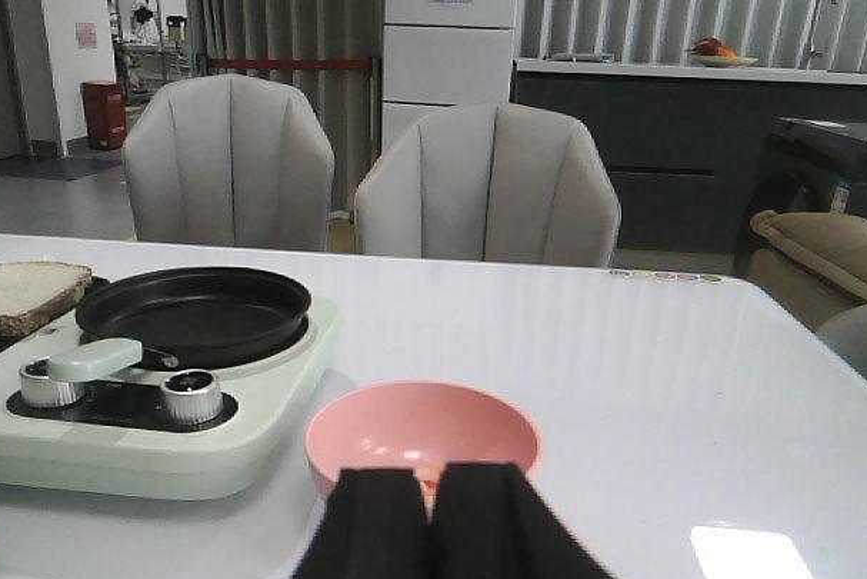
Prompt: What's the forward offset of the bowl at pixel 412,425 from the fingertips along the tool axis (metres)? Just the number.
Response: 0.293

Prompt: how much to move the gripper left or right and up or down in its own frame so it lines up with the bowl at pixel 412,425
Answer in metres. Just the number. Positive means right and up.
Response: (-0.006, -0.141)

